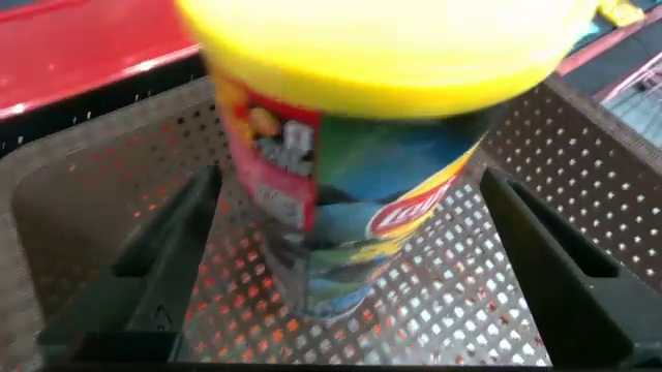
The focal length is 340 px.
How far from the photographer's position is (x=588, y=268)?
0.080 metres

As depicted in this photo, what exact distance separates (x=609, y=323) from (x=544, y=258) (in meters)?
0.021

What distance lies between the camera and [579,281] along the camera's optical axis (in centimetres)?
7.4

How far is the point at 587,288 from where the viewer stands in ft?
0.236

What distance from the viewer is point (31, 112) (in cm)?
17.1

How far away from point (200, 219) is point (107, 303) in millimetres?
37

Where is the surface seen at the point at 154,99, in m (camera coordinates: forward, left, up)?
(0.208, 0.108, 0.053)

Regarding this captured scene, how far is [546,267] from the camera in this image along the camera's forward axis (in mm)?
85

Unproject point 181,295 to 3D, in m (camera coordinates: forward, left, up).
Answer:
(0.086, 0.038, -0.028)

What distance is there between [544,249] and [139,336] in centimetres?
9.3

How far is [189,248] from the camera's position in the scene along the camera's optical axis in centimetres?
9.2

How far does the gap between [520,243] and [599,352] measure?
0.033m

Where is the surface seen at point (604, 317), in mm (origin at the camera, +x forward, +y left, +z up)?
(67, -55, -26)

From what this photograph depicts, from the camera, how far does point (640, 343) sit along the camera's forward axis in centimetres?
6.2

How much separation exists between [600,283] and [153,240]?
0.339ft

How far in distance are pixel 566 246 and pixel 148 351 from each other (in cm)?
9.7

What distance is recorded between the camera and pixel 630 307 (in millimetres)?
68

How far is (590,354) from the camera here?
7.1 cm
